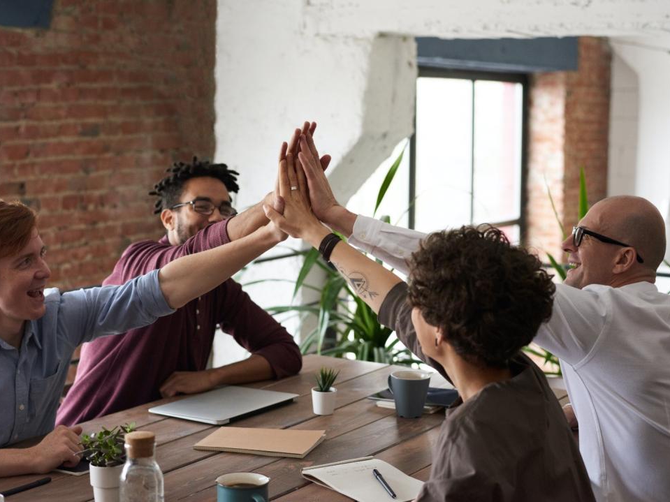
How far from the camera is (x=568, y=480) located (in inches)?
55.9

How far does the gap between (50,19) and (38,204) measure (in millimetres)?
738

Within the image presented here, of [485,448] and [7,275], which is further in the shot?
[7,275]

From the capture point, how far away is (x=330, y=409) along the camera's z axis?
227 centimetres

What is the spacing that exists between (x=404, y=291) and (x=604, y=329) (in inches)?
16.2

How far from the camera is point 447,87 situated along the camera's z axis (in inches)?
236

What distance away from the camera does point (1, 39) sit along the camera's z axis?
3407mm

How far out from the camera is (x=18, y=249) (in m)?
2.05

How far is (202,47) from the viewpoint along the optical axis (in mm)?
4136

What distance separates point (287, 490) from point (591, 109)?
19.3 ft

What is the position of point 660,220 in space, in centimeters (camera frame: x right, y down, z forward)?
(73, -7, 205)

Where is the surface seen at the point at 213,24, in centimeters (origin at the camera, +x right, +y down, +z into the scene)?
(-55, -102, 408)

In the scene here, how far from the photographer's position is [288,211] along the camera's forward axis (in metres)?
2.27

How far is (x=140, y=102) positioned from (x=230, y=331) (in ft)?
5.33

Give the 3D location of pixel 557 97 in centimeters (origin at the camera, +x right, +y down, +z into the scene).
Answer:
(165, -114, 675)

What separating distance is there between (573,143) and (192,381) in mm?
5071

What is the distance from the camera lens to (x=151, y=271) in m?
2.36

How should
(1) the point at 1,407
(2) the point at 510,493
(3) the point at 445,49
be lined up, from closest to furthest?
(2) the point at 510,493 → (1) the point at 1,407 → (3) the point at 445,49

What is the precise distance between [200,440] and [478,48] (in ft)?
13.4

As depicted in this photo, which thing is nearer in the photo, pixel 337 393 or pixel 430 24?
pixel 337 393

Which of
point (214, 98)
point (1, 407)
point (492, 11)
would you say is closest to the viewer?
point (1, 407)

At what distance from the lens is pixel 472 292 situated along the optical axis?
54.8 inches
